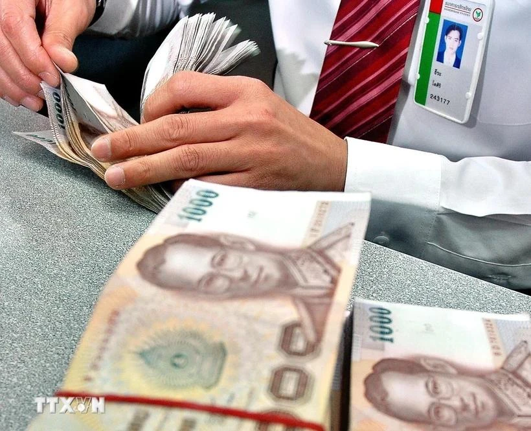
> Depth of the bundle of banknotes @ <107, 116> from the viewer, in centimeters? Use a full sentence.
Relative to the camera, the bundle of banknotes @ <107, 116> sits at a depth of 47.5 cm.
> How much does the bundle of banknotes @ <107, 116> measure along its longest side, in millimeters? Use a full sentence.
Judging from the image, the bundle of banknotes @ <107, 116> is about 129 mm long.
